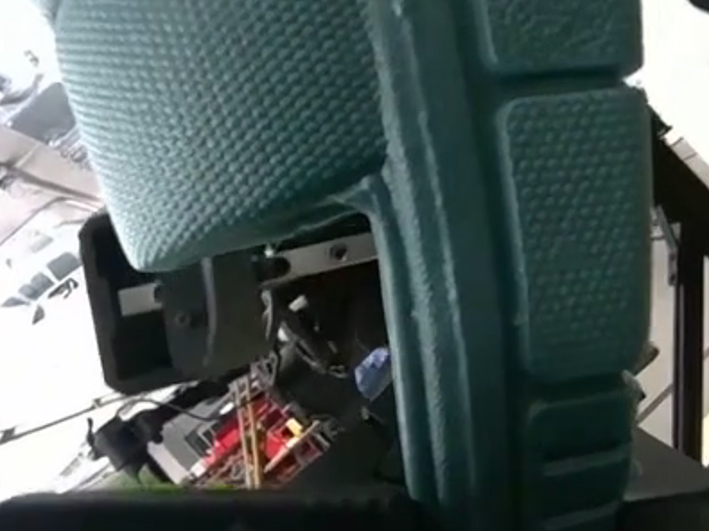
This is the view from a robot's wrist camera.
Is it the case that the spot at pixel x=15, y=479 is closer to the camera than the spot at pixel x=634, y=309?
No
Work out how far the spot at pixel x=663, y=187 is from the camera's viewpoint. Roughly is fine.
Approx. 51 cm
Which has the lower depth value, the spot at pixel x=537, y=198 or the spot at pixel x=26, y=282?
The spot at pixel x=537, y=198
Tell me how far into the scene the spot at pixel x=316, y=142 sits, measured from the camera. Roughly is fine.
Approx. 6 cm
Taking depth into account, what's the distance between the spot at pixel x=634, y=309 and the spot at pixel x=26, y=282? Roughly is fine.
Approx. 432 cm
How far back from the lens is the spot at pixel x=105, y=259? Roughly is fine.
Approx. 20 cm
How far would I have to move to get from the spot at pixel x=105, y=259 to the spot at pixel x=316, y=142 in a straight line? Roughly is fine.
Approx. 16 cm
